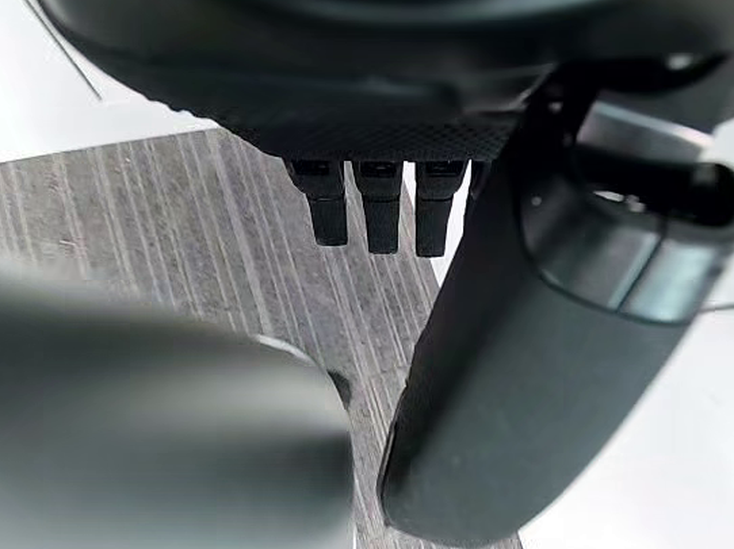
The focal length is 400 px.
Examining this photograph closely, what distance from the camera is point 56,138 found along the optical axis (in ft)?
1.962

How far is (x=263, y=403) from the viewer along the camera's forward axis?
11.1 centimetres

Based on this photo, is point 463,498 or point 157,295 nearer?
point 463,498

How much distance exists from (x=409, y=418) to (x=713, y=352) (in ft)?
0.876

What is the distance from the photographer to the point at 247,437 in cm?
7.6

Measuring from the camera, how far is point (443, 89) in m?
0.051

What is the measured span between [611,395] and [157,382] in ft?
0.224

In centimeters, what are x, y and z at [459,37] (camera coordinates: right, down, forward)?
(1.0, -2.6, 4.4)

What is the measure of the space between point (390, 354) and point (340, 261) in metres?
0.170

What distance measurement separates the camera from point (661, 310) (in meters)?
0.044

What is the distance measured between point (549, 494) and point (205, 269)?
0.628 metres

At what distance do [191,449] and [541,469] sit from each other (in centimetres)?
5.4

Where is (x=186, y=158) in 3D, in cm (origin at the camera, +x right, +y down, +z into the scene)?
(-27.2, -17.7, 65.4)

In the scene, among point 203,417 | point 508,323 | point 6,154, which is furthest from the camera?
point 6,154

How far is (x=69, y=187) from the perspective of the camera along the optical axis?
2.053ft

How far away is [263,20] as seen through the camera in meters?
0.046

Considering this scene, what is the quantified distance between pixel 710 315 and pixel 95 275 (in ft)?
2.301

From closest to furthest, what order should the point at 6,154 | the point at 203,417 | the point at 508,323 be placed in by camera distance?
the point at 508,323 < the point at 203,417 < the point at 6,154

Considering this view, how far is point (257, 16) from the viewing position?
0.045 meters

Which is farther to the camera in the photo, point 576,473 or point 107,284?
point 107,284

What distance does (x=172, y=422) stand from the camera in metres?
0.066

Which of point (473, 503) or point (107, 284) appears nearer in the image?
point (473, 503)

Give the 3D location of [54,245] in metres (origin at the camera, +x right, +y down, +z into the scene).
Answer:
(-0.429, -0.040, 0.611)
